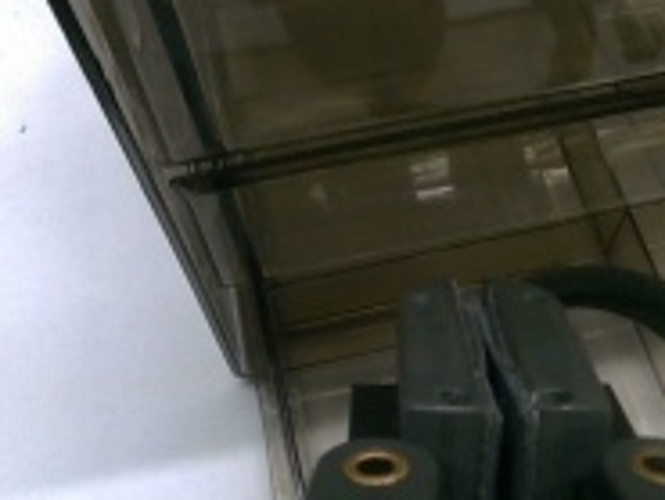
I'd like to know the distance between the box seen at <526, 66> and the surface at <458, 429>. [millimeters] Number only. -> 48
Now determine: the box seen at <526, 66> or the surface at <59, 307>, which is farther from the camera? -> surface at <59, 307>
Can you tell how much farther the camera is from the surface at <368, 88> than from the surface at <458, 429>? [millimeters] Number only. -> 20
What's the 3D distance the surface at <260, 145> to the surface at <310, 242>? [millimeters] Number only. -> 25
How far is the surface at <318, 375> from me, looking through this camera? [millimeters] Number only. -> 161
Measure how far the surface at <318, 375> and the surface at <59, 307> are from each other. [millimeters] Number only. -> 60
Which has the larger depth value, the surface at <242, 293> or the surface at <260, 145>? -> surface at <242, 293>
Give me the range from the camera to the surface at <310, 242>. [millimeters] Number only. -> 123
